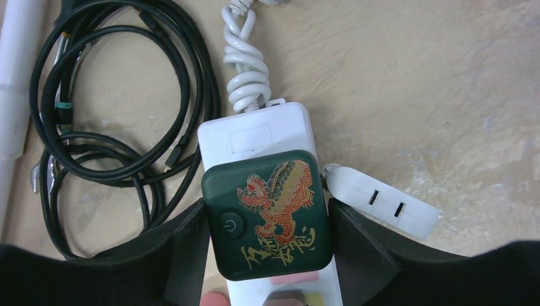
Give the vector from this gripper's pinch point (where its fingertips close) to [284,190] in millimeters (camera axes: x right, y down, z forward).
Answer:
(6, -11, -24)

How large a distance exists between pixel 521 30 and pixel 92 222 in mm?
376

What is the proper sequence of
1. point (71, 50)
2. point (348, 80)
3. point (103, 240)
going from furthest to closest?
point (103, 240), point (71, 50), point (348, 80)

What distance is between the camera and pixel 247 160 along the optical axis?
0.130m

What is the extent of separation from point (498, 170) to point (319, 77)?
0.446ft

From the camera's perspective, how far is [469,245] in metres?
0.186

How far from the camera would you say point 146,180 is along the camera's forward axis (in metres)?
0.237

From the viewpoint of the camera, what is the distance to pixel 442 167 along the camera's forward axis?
0.619ft

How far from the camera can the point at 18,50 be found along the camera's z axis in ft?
0.827

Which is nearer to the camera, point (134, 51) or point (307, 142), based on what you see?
point (307, 142)

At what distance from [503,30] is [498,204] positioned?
4.49 inches

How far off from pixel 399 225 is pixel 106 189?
255 mm

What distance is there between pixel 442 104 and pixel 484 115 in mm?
26

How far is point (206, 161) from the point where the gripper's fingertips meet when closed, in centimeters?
7.3

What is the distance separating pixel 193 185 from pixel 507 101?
238 mm

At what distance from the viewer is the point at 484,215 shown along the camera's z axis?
183 mm

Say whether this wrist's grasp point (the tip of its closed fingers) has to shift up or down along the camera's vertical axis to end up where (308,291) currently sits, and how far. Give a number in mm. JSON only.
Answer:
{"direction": "down", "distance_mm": 63}

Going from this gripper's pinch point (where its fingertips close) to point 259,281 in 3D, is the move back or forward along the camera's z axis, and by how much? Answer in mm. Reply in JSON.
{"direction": "forward", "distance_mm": 40}

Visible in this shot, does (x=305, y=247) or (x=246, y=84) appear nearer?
(x=305, y=247)

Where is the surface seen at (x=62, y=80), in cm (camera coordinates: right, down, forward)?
(-19.5, -7.0, 25.1)

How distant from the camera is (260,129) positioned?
0.614 ft

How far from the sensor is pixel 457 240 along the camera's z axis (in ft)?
0.616

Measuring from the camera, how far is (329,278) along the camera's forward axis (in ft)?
0.593

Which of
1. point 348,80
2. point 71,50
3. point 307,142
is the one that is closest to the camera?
point 307,142

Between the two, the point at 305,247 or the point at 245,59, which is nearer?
the point at 305,247

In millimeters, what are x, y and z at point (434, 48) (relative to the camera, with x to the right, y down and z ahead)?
(109, -74, 188)

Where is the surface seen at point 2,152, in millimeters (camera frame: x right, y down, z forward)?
(-259, -5, 259)
